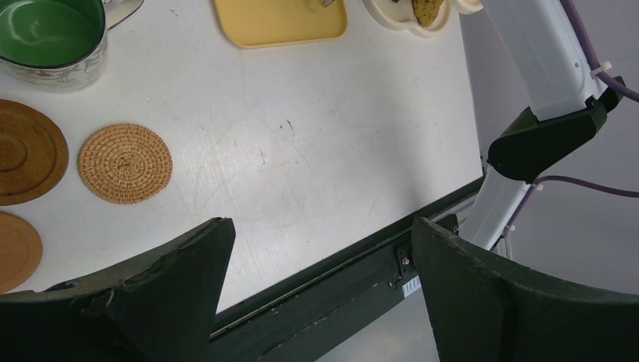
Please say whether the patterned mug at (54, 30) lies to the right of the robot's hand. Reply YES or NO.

NO.

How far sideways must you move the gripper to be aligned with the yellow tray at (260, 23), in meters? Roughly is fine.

It comes to 0.10m left.

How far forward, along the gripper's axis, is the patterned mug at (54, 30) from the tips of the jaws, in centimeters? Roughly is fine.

28cm from the fingertips.

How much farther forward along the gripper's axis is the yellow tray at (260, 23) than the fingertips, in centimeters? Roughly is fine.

41cm forward.

